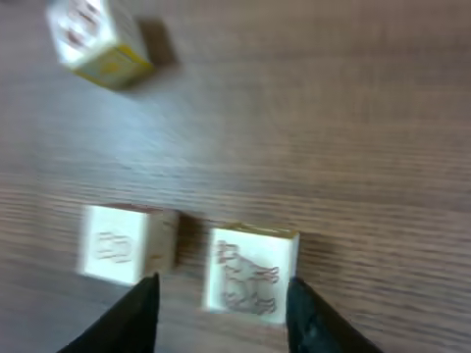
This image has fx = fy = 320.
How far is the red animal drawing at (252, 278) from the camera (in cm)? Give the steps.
True span ≈ 1.9 cm
Endpoints: (223, 276), (276, 281)
Apparent span = √((276 - 223)² + (281 - 276)²) = 53 px
Distance from the camera = focal length × true span / apparent span = 320 × 1.9 / 53 = 11.5 cm
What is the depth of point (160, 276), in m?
0.158
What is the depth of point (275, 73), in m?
0.145
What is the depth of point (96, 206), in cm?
13.7
